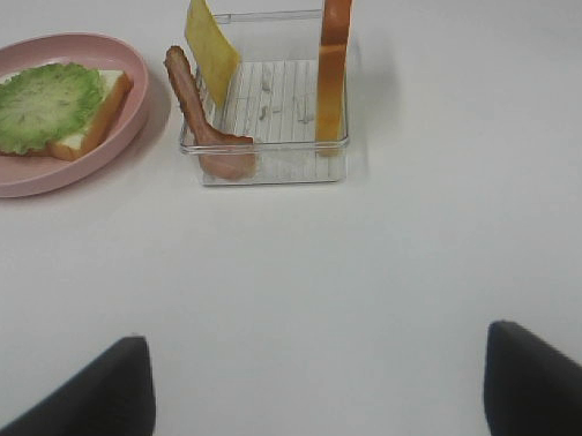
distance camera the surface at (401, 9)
628 millimeters

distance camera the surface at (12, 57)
593 millimeters

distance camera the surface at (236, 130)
527 millimeters

